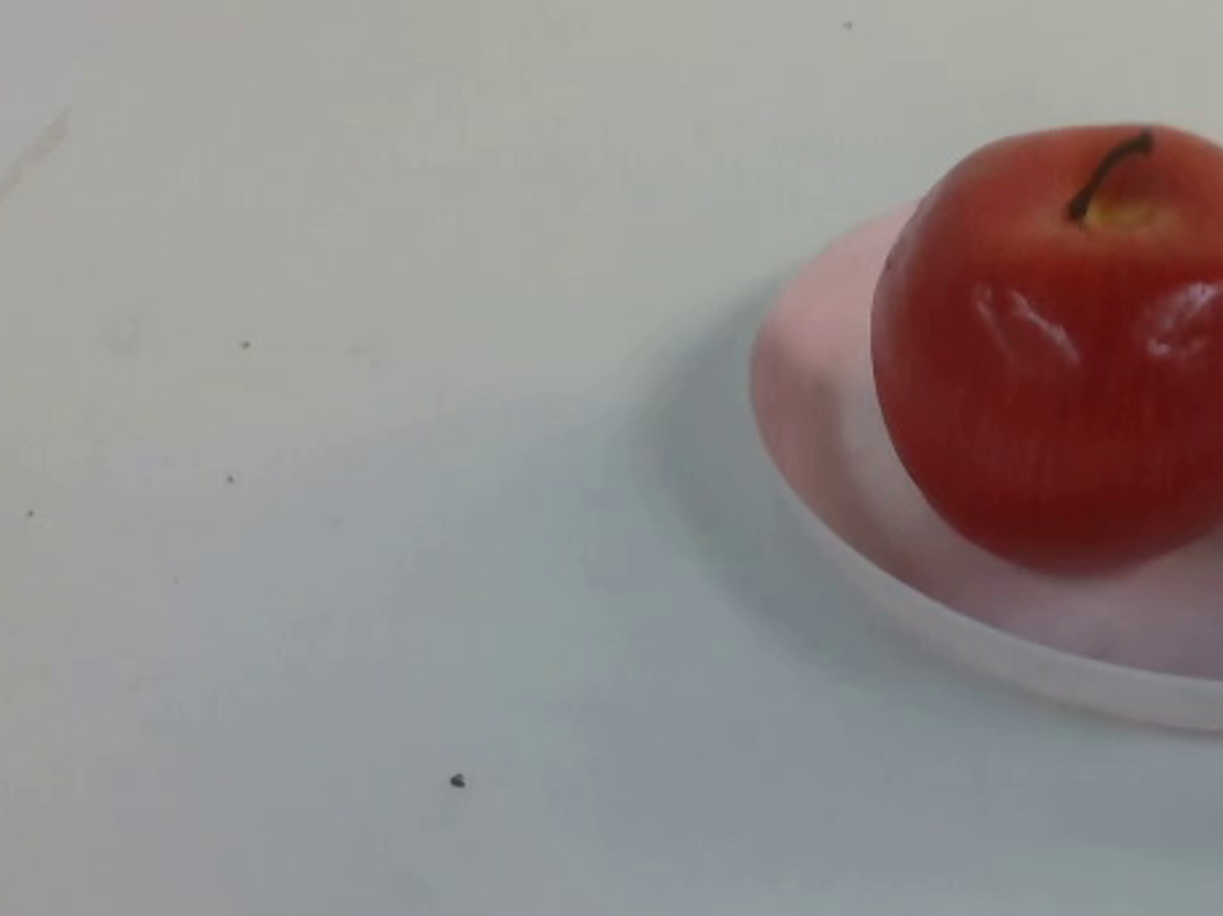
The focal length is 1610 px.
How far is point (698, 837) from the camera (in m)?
0.272
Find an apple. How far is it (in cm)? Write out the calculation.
Position in the image: (1088, 337)
Edge pixels: (1093, 126), (1093, 572)
Size in pixels = 572 - 126 = 446 px
Real size ≈ 8.0 cm
Distance from the camera = focal length * real size / size in pixels = 1610 * 8.0 / 446 = 28.9 cm
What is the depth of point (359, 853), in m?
0.273
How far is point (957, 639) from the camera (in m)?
0.293
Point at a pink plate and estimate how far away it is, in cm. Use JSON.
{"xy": [1160, 668], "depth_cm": 29.5}
